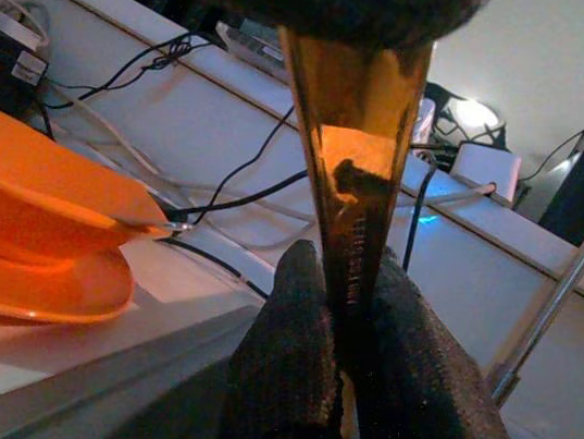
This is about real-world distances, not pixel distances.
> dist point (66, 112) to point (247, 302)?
0.373 m
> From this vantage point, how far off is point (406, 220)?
0.486 m
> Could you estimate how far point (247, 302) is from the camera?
0.481 m
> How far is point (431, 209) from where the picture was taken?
0.484 m
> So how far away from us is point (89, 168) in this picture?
0.374 m
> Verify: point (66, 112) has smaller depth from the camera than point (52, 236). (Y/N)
N
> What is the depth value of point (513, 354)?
0.426 m
